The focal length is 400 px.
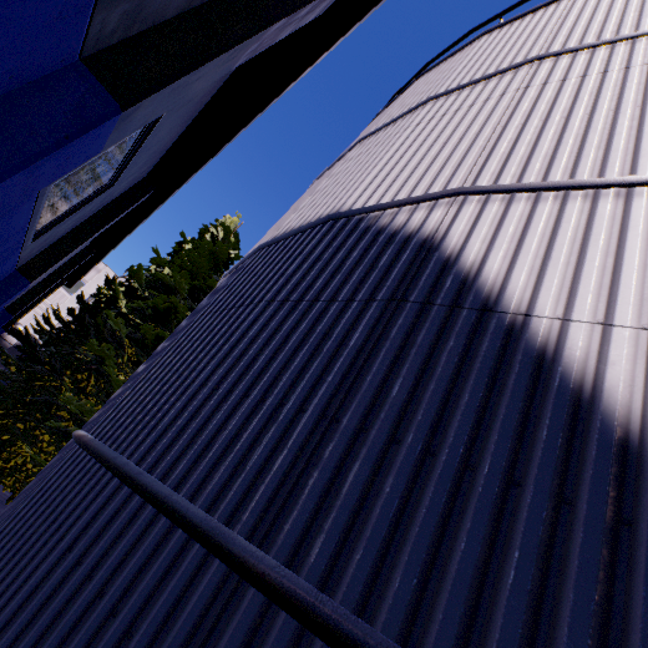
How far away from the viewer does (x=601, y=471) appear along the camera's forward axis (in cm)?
163

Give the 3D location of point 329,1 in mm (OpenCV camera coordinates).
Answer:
(90, -5268, 6231)

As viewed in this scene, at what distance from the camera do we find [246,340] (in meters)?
3.37

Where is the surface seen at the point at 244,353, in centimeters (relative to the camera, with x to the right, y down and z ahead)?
(-64, 23, 323)

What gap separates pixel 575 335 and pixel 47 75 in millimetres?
4335

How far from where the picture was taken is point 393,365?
2368mm

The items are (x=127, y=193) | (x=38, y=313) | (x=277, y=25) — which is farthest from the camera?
(x=38, y=313)

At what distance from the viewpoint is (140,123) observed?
14.5ft

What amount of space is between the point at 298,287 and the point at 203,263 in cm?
1476

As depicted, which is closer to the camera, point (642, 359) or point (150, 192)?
point (642, 359)

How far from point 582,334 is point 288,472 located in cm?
168

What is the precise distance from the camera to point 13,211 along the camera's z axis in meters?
5.91

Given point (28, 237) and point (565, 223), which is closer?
point (565, 223)

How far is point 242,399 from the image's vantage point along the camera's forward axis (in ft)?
9.18

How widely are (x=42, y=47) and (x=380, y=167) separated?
3.45 meters

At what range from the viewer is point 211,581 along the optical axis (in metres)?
1.91

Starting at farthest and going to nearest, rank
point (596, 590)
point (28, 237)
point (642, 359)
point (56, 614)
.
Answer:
1. point (28, 237)
2. point (56, 614)
3. point (642, 359)
4. point (596, 590)

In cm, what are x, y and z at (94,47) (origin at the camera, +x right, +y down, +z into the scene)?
(-203, -244, 336)

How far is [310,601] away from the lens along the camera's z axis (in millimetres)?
1652

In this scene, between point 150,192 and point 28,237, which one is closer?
point 28,237

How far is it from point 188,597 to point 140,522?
69 cm

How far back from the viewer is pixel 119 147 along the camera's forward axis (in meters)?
7.79

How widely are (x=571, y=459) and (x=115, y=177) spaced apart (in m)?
11.2
